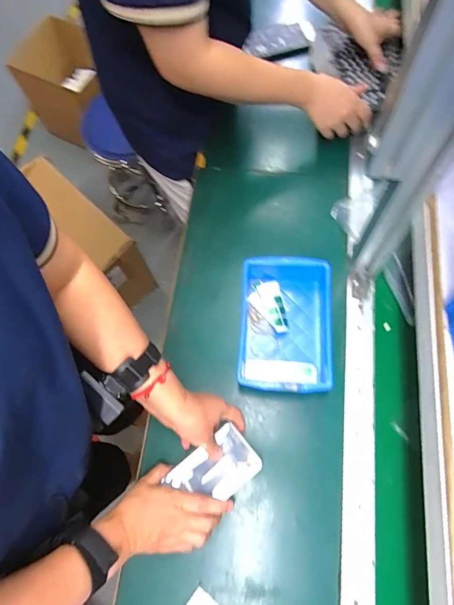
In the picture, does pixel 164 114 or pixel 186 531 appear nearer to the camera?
pixel 186 531

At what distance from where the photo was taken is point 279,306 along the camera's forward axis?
620 millimetres

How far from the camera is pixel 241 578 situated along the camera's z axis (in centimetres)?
50.3

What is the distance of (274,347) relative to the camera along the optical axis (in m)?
0.609

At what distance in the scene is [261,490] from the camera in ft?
1.832

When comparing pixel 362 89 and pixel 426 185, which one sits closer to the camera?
pixel 426 185

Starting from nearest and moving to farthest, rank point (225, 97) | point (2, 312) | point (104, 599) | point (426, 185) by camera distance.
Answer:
point (2, 312) → point (426, 185) → point (225, 97) → point (104, 599)

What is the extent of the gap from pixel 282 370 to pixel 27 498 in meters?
0.374

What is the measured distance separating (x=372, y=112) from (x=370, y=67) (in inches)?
3.71

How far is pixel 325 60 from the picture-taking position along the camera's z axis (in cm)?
75.0

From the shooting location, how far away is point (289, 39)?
0.819 metres

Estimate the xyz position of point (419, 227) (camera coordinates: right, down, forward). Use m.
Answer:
(0.235, -0.092, 0.461)

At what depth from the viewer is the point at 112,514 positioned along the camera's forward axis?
45.6 cm

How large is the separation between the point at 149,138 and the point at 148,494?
25.09 inches

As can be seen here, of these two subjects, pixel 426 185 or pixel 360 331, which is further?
pixel 360 331

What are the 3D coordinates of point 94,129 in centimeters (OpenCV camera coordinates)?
(-40.9, -53.5, 118.0)

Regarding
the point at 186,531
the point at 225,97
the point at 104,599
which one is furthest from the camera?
the point at 104,599

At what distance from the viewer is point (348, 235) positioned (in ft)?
2.136

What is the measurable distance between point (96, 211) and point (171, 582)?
0.953 meters

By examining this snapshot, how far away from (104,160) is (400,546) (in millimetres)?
1241

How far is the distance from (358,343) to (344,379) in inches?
2.49

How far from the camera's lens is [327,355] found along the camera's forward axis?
22.78 inches

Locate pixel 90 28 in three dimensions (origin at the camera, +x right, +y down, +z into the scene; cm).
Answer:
(-21.6, -43.4, 60.6)
